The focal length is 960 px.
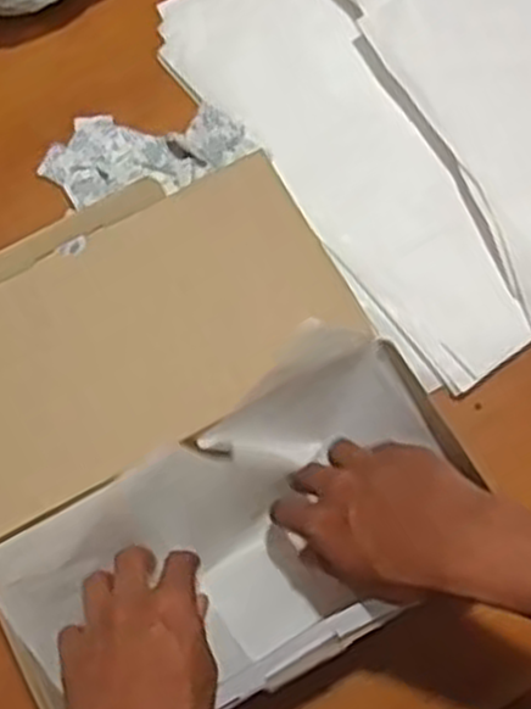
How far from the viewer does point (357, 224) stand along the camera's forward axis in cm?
71.5

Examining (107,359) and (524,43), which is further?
(524,43)

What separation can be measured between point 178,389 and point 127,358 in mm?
39

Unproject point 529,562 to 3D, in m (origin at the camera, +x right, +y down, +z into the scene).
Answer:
(0.122, 0.097, 0.461)

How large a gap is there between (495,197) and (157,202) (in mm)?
243

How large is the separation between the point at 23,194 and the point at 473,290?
0.340m

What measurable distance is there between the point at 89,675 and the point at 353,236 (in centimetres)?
37.2

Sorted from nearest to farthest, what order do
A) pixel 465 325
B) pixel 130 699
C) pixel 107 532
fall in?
pixel 130 699
pixel 107 532
pixel 465 325

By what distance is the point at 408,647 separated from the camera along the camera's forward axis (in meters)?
0.635

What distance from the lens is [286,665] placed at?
54.8cm

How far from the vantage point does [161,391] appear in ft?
2.038

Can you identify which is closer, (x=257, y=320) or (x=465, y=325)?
(x=257, y=320)

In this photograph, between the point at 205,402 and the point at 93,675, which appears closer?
the point at 93,675

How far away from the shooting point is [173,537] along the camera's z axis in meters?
0.602

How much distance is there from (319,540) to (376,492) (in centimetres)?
4.6

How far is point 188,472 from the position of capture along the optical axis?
1.921 feet

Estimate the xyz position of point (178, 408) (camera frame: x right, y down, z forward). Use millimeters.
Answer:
(-57, 36, 621)

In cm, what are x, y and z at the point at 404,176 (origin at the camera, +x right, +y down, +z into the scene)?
(10.2, -13.2, 72.7)

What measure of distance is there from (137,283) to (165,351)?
48mm

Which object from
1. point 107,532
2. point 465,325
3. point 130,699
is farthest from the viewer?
point 465,325

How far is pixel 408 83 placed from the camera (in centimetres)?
72.0

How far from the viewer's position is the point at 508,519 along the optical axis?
0.475 m

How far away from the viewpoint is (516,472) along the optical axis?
70.6cm
